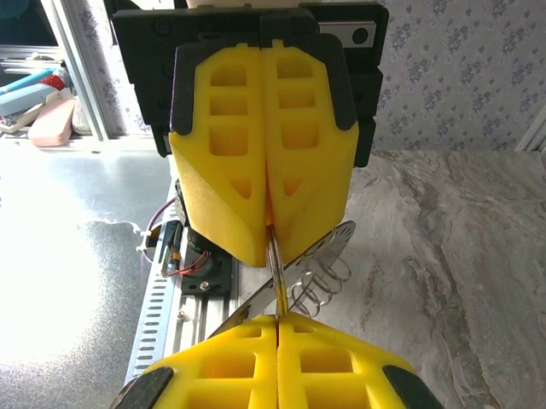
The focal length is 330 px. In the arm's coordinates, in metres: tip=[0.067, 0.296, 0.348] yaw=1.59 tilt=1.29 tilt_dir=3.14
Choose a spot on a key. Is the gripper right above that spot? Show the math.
Key: at (275, 266)
Where the gripper would land: (277, 330)
Gap right in the image ≈ -0.002 m
Gap up in the image ≈ 0.006 m
Image right, in the arm's axes = (cos(yaw), sin(yaw)) = (cos(1.59), sin(1.59)) = (-0.019, 1.000)
Image up, in the arm's axes = (-sin(yaw), cos(yaw)) = (-1.000, -0.019)
Move = gap right × image right + gap up × image up = -0.002 × (-0.019, 1.000) + 0.006 × (-1.000, -0.019) = (-0.006, -0.002) m
Goal = tip + move = (0.067, 0.296) + (-0.006, -0.002) = (0.061, 0.294) m
Length of the move = √((-0.006)² + (-0.002)²) = 0.006 m
Lined up (within 0.02 m)? 0.006 < 0.02, so yes
